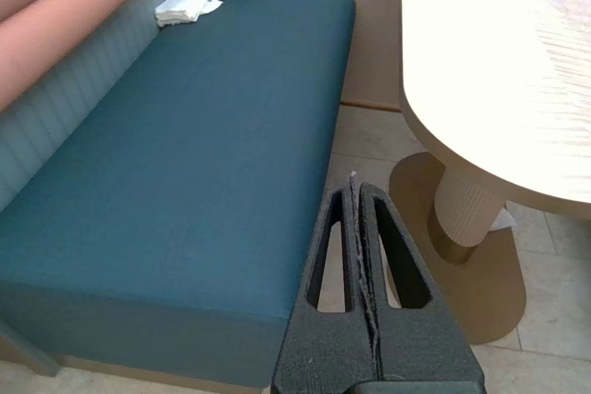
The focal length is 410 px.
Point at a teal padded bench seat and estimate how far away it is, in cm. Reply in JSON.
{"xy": [133, 262], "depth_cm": 61.6}
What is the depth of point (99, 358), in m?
0.845
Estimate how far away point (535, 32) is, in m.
0.562
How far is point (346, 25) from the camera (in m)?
1.254
